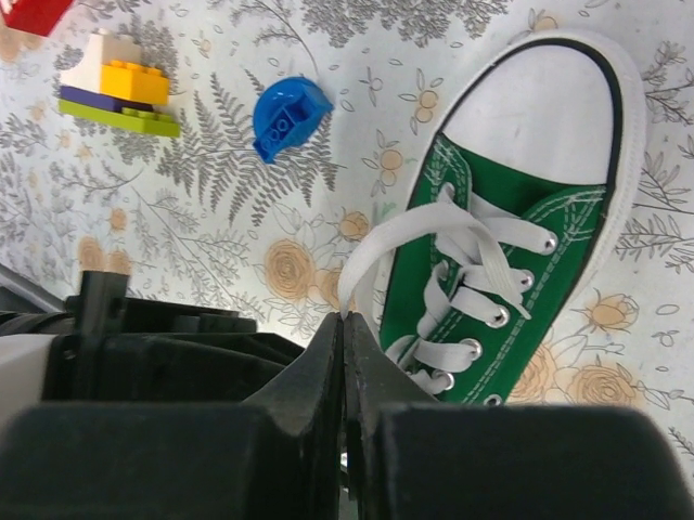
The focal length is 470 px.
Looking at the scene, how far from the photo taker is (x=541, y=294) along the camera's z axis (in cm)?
19.0

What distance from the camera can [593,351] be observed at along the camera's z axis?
0.222 meters

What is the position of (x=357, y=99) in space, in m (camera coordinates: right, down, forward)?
(0.006, -0.090, 0.264)

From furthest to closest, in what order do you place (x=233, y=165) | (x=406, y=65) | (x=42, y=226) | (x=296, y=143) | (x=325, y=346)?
(x=42, y=226) → (x=233, y=165) → (x=296, y=143) → (x=406, y=65) → (x=325, y=346)

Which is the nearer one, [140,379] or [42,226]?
[140,379]

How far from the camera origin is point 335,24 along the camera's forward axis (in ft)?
0.866

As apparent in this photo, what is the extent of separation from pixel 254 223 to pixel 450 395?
0.583ft

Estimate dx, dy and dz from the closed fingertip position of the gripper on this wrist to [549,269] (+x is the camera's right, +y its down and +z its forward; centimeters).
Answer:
(8.2, -1.6, 3.8)

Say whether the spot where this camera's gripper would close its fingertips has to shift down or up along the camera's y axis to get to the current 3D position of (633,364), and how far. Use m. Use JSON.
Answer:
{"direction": "down", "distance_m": 0.028}

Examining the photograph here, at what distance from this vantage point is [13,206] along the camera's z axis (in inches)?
18.33

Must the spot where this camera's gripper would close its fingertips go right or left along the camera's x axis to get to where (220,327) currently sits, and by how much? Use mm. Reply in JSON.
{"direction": "left", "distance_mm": 47}

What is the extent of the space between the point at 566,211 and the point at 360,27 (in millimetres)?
154

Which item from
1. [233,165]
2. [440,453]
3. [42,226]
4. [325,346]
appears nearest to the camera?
[440,453]

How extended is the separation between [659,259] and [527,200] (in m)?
0.073

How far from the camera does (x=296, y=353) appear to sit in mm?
200

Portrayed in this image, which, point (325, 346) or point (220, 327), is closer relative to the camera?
point (325, 346)

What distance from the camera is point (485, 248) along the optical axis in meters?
0.182

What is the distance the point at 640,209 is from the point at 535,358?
3.36 inches

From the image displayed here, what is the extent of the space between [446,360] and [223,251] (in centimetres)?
19.6

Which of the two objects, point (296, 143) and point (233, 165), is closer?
point (296, 143)

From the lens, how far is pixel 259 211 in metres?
0.310

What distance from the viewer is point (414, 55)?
0.245m

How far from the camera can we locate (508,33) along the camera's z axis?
0.221 metres

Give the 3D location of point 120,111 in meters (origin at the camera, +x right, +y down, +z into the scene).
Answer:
(-0.156, -0.103, 0.322)

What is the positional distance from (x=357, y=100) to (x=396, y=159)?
0.136 feet

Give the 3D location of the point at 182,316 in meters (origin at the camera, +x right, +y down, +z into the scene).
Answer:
(-0.059, 0.021, 0.169)

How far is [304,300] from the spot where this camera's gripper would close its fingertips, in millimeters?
156
